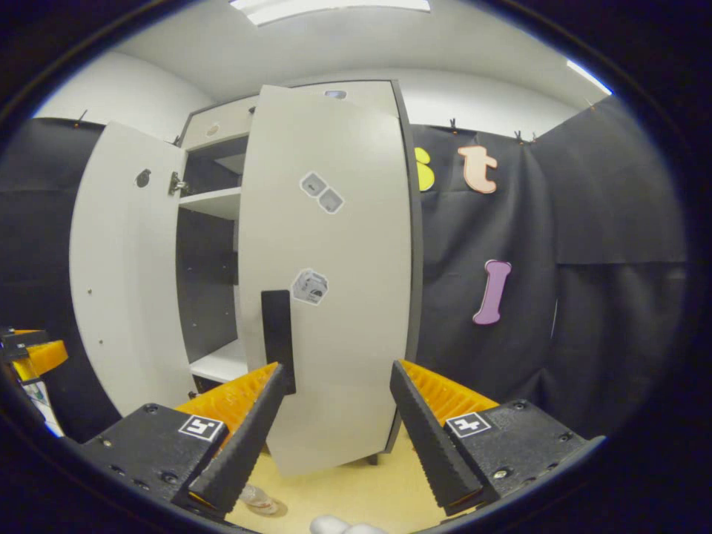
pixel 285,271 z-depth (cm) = 32.9
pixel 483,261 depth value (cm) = 92.5
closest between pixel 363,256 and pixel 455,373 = pixel 363,256
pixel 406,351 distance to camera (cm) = 40.2
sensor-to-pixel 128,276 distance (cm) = 27.0
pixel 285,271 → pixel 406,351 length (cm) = 26.5
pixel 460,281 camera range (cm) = 94.6
